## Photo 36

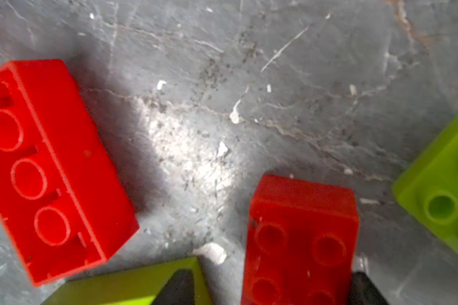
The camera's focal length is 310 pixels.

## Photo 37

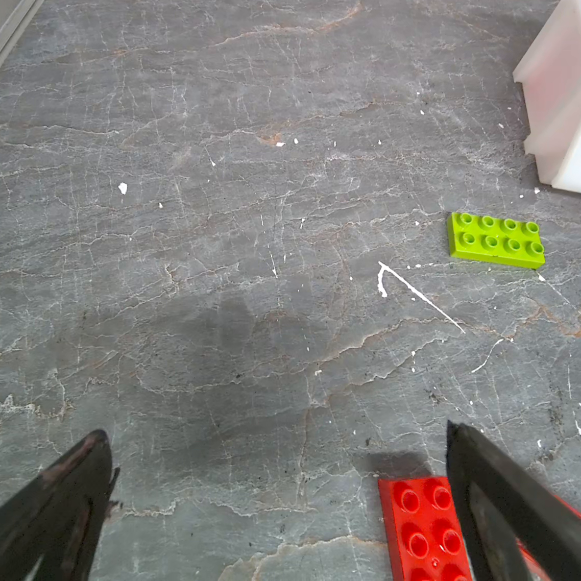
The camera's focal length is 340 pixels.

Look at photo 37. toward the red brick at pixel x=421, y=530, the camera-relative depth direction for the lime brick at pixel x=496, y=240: closer
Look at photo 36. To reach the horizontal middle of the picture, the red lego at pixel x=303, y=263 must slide left.
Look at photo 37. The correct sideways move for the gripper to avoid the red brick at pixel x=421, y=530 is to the left.
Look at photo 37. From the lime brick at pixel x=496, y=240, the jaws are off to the left as seen in the photo.
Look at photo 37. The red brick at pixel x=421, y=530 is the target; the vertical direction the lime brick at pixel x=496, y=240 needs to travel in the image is down.
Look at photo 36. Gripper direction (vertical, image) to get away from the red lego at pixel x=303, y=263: down.
